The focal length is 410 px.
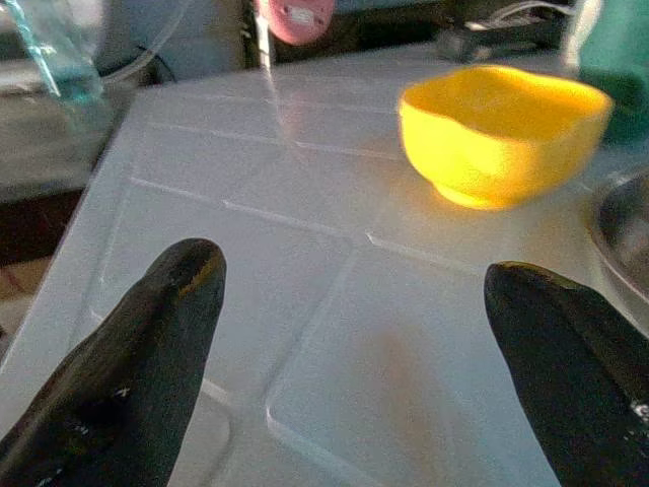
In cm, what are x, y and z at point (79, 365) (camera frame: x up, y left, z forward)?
(-1.8, 3.7, 6.2)

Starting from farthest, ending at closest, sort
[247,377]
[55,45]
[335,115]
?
[55,45] → [335,115] → [247,377]

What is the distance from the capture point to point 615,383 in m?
0.061

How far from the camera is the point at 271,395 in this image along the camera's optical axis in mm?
148

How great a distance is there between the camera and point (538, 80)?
0.252 m

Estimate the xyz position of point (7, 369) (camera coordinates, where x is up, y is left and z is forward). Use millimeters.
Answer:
(-54, 138, 176)

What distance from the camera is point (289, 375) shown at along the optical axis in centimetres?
15.5

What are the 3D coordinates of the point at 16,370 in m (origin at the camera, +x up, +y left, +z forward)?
(-0.054, 0.133, 0.174)

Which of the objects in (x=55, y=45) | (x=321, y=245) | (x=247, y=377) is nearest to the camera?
(x=247, y=377)

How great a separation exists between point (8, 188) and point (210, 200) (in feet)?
0.721

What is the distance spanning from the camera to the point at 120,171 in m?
0.354

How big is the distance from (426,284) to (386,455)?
3.29 inches

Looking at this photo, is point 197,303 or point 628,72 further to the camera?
point 628,72

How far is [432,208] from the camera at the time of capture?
244mm

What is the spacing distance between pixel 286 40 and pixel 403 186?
410 millimetres

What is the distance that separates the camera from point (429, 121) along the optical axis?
20.6 cm

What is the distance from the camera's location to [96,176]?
1.158 ft

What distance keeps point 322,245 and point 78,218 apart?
0.186 metres

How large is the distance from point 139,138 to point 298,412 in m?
0.384

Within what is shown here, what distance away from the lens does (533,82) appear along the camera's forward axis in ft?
0.835

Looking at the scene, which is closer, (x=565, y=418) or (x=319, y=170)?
(x=565, y=418)

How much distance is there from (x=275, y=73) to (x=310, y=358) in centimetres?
55.1

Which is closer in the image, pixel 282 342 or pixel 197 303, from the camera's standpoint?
pixel 197 303
